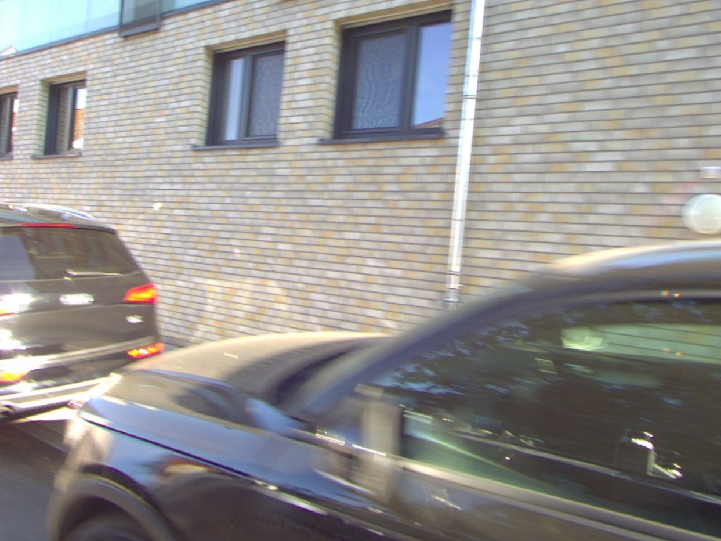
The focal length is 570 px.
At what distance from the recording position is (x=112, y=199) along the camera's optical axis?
810 cm

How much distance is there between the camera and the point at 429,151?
5466mm

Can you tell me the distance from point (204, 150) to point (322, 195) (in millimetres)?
1911

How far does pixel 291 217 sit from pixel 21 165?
6.06 m

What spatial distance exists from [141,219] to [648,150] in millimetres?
6122

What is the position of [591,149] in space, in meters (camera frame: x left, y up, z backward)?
(-1.85, 0.94, -4.74)

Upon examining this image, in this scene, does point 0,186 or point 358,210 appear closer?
point 358,210

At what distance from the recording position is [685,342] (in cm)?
111

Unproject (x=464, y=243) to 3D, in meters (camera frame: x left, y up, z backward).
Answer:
(-0.94, 0.24, -5.26)

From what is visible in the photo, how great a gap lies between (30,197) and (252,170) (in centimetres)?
501

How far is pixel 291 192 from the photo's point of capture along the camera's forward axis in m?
6.32

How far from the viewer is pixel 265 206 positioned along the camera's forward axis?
6504 millimetres

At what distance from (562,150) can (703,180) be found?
1.02 metres

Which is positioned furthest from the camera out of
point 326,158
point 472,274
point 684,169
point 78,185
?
point 78,185

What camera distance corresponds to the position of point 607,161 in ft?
15.4

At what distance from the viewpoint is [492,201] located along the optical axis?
5.14 metres

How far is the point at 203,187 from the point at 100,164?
228 centimetres

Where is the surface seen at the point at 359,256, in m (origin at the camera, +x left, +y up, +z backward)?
(0.02, 0.13, -5.83)

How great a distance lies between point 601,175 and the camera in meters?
4.68

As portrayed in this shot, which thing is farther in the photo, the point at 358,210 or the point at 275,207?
the point at 275,207

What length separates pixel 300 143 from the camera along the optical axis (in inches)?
246

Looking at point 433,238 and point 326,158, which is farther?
point 326,158

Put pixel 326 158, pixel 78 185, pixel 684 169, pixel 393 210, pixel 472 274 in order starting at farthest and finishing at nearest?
1. pixel 78 185
2. pixel 326 158
3. pixel 393 210
4. pixel 472 274
5. pixel 684 169
